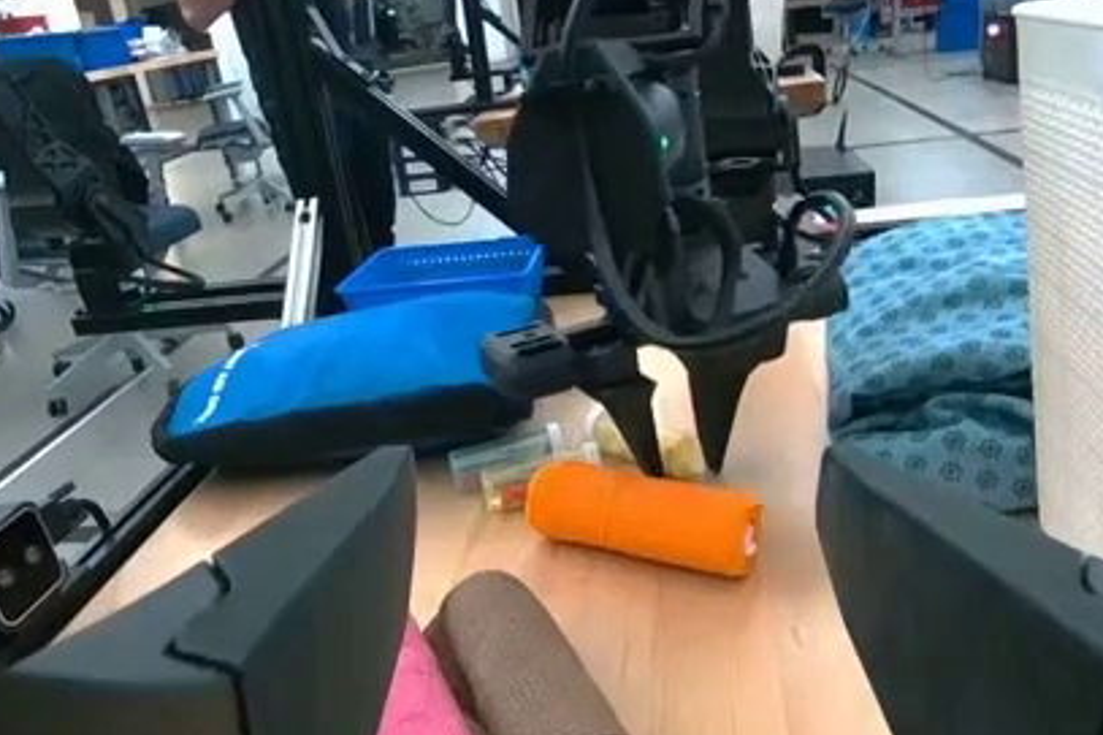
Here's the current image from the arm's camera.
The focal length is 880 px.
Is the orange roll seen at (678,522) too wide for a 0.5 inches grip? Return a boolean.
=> True
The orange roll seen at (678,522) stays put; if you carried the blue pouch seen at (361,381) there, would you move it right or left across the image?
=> Right
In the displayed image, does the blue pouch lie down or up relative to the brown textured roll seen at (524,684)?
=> Up
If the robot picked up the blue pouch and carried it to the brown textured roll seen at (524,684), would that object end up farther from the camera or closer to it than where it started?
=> Closer
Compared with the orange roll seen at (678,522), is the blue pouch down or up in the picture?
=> Up
